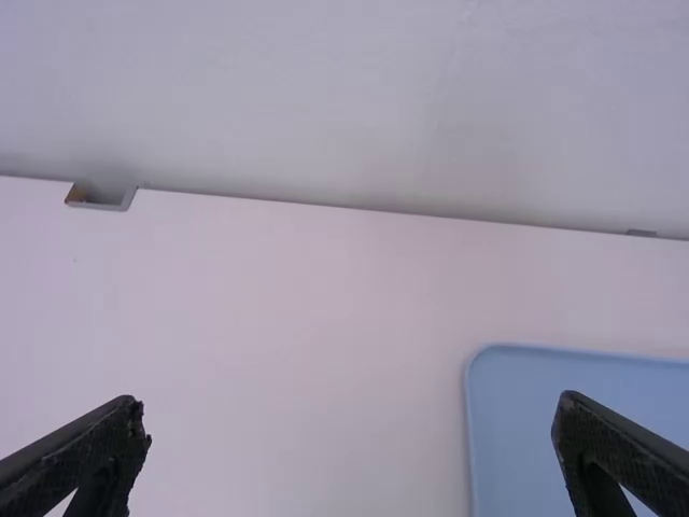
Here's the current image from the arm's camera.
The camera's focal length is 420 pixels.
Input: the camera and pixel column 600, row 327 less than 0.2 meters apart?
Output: No.
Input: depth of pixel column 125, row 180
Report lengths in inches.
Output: From the viewpoint of this photo, pixel column 125, row 180 is 18.1 inches away.
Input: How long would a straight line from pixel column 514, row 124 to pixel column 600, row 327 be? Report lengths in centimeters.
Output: A string stretched from pixel column 514, row 124 to pixel column 600, row 327 would measure 20.0 centimeters.
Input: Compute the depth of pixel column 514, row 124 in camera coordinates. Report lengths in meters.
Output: Relative to the camera, pixel column 514, row 124 sits at a depth of 0.370 meters.
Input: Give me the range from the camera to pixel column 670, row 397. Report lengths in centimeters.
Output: Pixel column 670, row 397 appears at a camera distance of 34.8 centimeters.
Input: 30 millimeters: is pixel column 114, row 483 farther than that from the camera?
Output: Yes.
